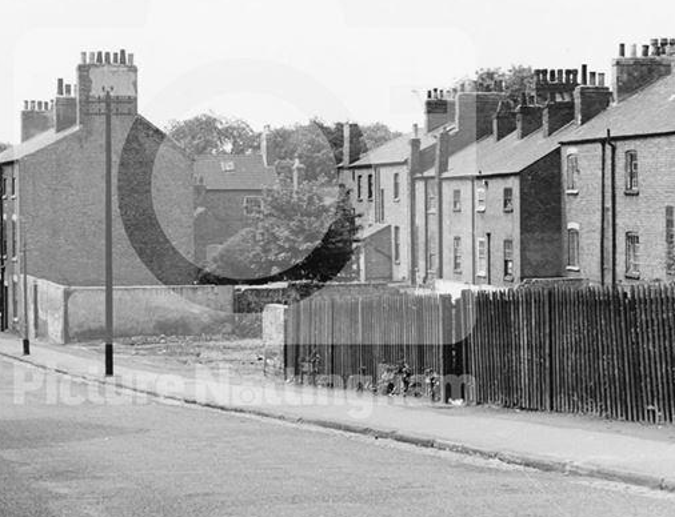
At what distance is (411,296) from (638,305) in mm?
7742

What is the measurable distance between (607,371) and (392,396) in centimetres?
666

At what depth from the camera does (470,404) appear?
24.4 m

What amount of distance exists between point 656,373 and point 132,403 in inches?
490

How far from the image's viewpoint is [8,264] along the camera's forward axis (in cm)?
5960

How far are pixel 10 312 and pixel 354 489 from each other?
48864 mm

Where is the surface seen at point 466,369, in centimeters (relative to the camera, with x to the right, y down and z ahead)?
(238, 206, 2463)

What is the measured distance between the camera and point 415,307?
87.0 ft

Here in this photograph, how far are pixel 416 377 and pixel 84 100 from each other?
31352 millimetres

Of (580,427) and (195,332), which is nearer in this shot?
(580,427)

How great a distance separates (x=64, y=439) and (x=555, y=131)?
3369 centimetres

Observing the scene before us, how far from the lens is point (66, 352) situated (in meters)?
45.7

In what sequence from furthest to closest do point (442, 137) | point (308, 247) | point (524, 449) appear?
point (442, 137) → point (308, 247) → point (524, 449)

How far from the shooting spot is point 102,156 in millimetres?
55032

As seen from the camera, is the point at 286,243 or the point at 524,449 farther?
the point at 286,243

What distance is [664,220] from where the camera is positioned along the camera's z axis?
40.7 meters

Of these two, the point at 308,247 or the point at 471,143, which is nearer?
the point at 308,247

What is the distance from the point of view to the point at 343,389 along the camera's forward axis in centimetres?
2923

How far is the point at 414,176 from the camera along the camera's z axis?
5897 centimetres

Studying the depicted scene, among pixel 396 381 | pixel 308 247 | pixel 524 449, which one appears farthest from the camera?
pixel 308 247

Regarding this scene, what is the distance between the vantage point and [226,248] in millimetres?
51767

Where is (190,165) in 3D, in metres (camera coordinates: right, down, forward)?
(-6.32, -3.98, 55.63)

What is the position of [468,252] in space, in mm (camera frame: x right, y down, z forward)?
(5351, -260, 53909)
